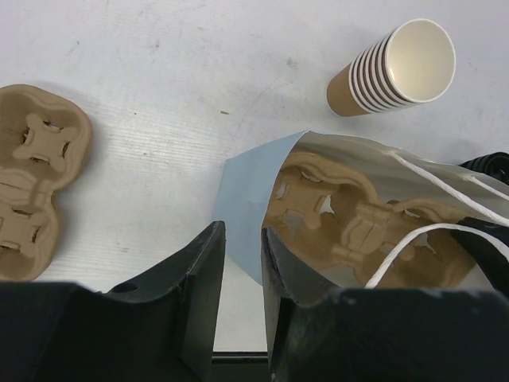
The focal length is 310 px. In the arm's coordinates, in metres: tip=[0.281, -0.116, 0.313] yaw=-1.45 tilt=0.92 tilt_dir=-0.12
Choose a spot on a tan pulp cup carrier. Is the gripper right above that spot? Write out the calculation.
Tan pulp cup carrier: pixel (44, 130)
Where the gripper would land: (187, 204)
Gap right in the picture ≈ -0.171 m
Gap up in the picture ≈ 0.088 m
Picture right, in the arm's axes = (cos(yaw), sin(yaw)) = (cos(-1.45), sin(-1.45)) = (0.121, -0.993)
Picture up, in the arm's axes = (-sin(yaw), cos(yaw)) = (0.993, 0.121)
Move = gap right × picture right + gap up × picture up = -0.171 × (0.121, -0.993) + 0.088 × (0.993, 0.121) = (0.067, 0.180) m
Goal = tip + move = (0.281, -0.116) + (0.067, 0.180) = (0.348, 0.064) m
Distance to move = √(0.067² + 0.180²) = 0.192 m
Lined up (within 0.02 m)? 0.192 ≥ 0.02, so no
